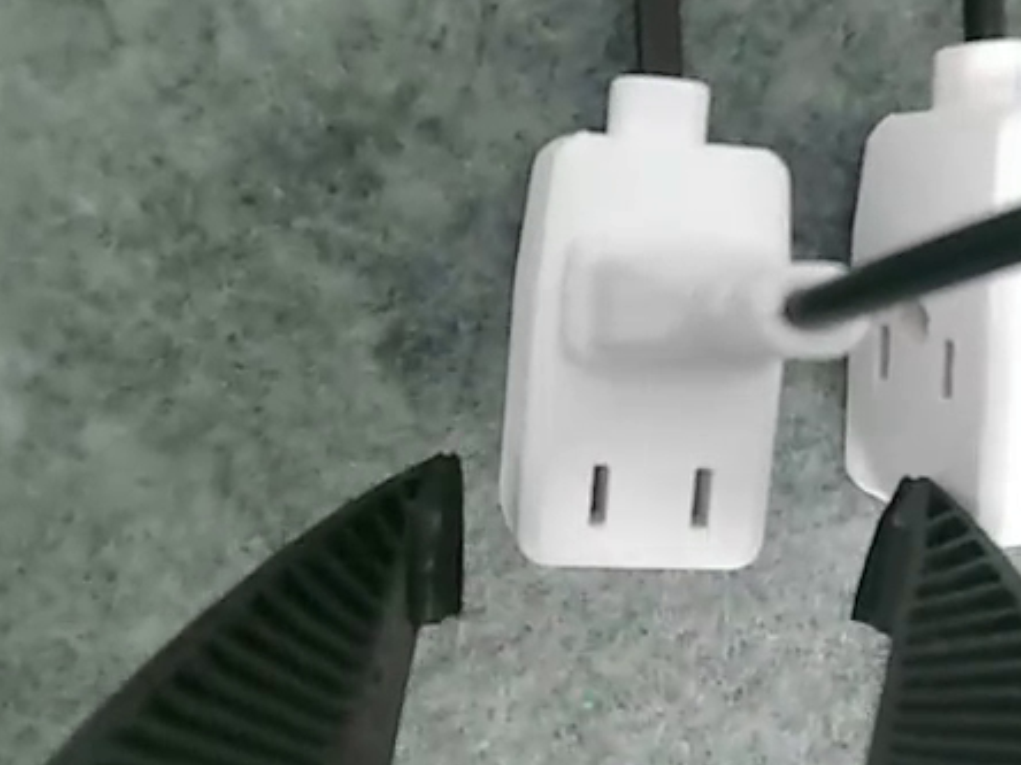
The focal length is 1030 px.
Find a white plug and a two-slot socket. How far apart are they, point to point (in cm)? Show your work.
White plug: pixel (654, 338), depth: about 11.9 cm
Two-slot socket: pixel (603, 469), depth: about 12.5 cm
Difference in the image plane: about 1.7 cm
Depth difference = 12.5 - 11.9 = 0.6 cm
Straight-line distance = sqrt(difference in the image plane^2 + depth difference^2) = sqrt(1.7^2 + 0.6^2) = 1.8 cm
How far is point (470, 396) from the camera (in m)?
0.137
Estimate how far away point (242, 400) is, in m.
0.132
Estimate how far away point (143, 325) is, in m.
0.128
